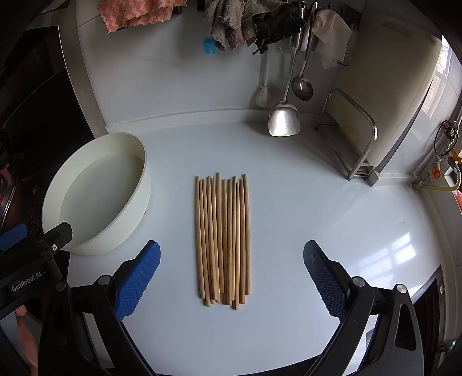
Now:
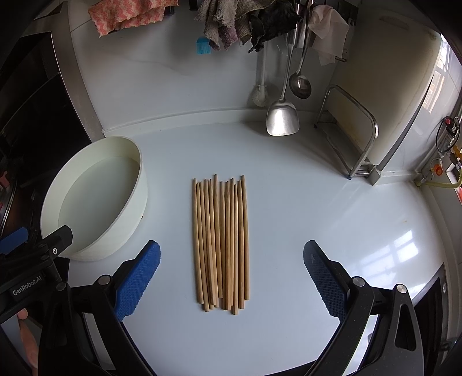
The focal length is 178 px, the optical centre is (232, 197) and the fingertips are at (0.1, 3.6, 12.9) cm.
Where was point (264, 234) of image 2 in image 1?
[265, 231]
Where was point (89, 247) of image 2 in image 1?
[90, 241]
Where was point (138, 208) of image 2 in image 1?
[141, 204]
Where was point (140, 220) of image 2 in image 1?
[143, 215]
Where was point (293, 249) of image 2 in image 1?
[294, 249]
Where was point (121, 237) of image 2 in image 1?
[124, 231]
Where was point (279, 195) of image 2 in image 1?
[280, 194]
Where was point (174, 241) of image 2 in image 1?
[176, 238]
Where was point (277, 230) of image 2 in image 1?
[278, 228]
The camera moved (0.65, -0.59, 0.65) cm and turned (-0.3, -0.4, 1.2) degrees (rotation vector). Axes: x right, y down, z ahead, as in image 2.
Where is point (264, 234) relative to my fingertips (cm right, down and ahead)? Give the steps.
Match in image 1: (265, 231)
Lens distortion: small
Without the rotation = (265, 231) rotated by (0.3, 0.4, -1.2) degrees = (267, 229)
Disparity in y = 229 - 234 = -5 px, too small to triangulate
Depth by eye ≈ 29.8 cm
Right of the camera ≈ 5.5 cm
Down from the camera ≈ 6.3 cm
From the fingertips = (right, down, depth) - fingertips = (5.5, 6.3, 29.8) - (0.1, 3.6, 12.9) = (5.4, 2.7, 16.9) cm
If I closed now, would that point be between the fingertips? no
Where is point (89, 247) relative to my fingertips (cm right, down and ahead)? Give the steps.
Match in image 1: (90, 241)
Lens distortion: too large to triangulate
Depth by eye ≈ 19.0 cm
Right of the camera ≈ -21.0 cm
Down from the camera ≈ 7.3 cm
From the fingertips = (right, down, depth) - fingertips = (-21.0, 7.3, 19.0) - (0.1, 3.6, 12.9) = (-21.1, 3.7, 6.1) cm
If I closed now, would that point be between the fingertips? no
